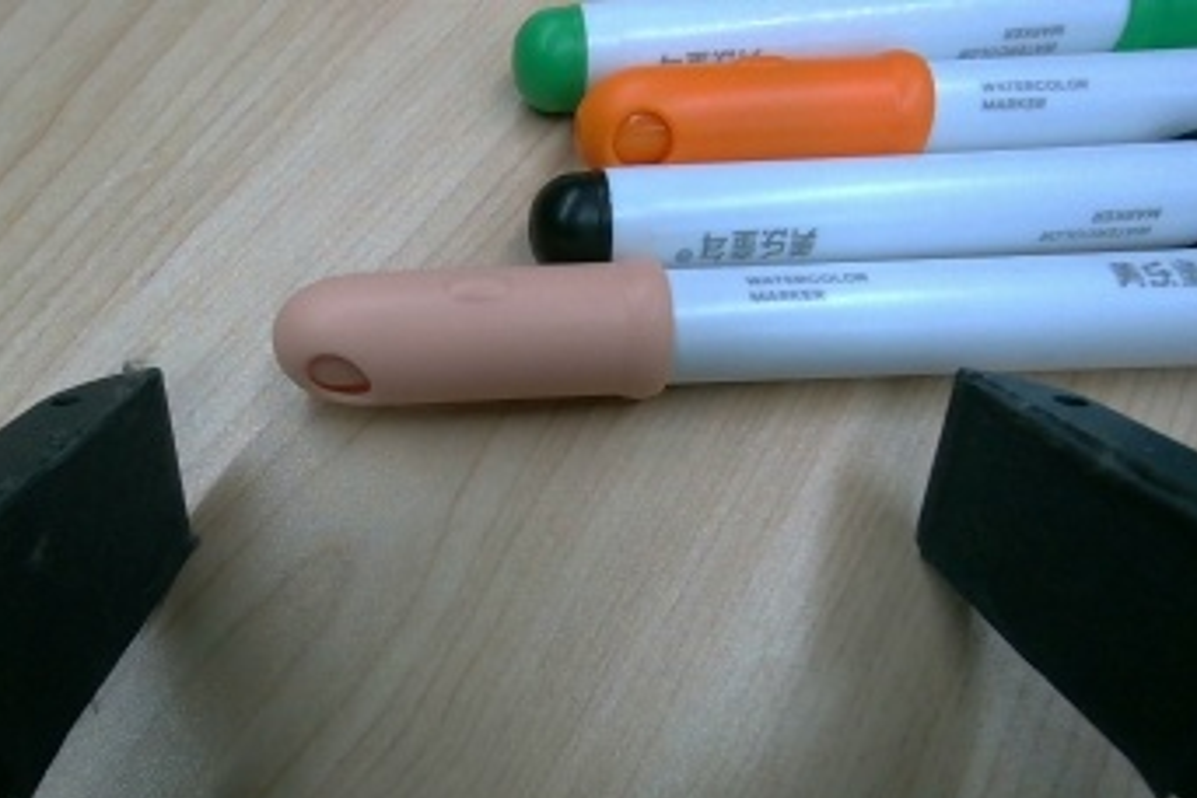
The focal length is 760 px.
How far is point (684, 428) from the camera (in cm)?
10.0
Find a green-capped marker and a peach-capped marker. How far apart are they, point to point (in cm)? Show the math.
Green-capped marker: at (551, 54), depth ~ 10.9 cm
Peach-capped marker: at (607, 327), depth ~ 8.8 cm
Offset across the image ~ 4.2 cm
Depth offset = 10.9 - 8.8 = 2.1 cm
Straight-line distance = sqrt(offset across the image**2 + depth offset**2) = sqrt(4.2**2 + 2.1**2) = 4.7 cm
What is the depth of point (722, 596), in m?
0.092
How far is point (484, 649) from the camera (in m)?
0.090
